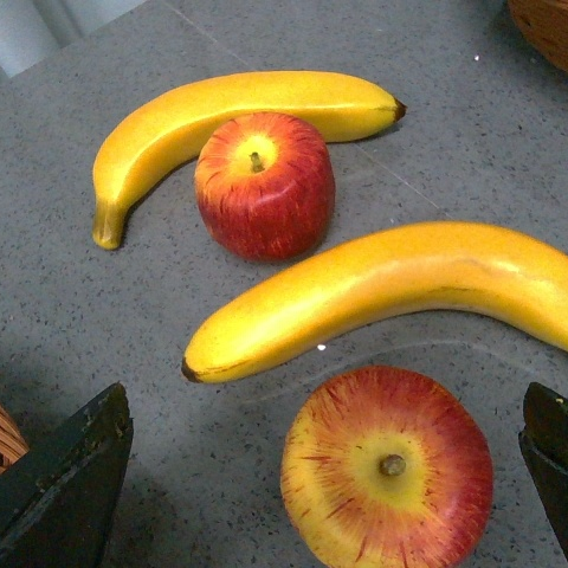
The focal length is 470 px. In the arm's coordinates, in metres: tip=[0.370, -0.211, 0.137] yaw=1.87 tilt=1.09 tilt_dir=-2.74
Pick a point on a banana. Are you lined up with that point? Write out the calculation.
Banana: pixel (494, 271)
Where the gripper would land, going straight down: (329, 448)
Offset right in the picture ≈ 0.071 m
Offset up in the picture ≈ 0.078 m
Picture right, in the arm's axes = (cos(yaw), sin(yaw)) = (cos(1.87), sin(1.87)) = (-0.295, 0.956)
Picture up, in the arm's axes = (-sin(yaw), cos(yaw)) = (-0.956, -0.295)
Move = offset right × picture right + offset up × picture up = 0.071 × (-0.295, 0.956) + 0.078 × (-0.956, -0.295) = (-0.096, 0.045) m
New position = tip + move = (0.370, -0.211) + (-0.096, 0.045) = (0.274, -0.166) m
Distance to move = √((-0.096)² + 0.045²) = 0.106 m
Lined up (within 0.02 m)? 0.106 ≥ 0.02, so no
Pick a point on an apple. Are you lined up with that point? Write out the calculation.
Apple: pixel (386, 479)
Where the gripper would land, going straight down: (329, 448)
Offset right in the picture ≈ 0.016 m
Offset up in the picture ≈ -0.009 m
Picture right, in the arm's axes = (cos(yaw), sin(yaw)) = (cos(1.87), sin(1.87)) = (-0.295, 0.956)
Picture up, in the arm's axes = (-sin(yaw), cos(yaw)) = (-0.956, -0.295)
Move = offset right × picture right + offset up × picture up = 0.016 × (-0.295, 0.956) + (-0.009) × (-0.956, -0.295) = (0.004, 0.018) m
New position = tip + move = (0.370, -0.211) + (0.004, 0.018) = (0.374, -0.193) m
Distance to move = √(0.004² + 0.018²) = 0.018 m
Lined up (within 0.02 m)? 0.018 < 0.02, so yes
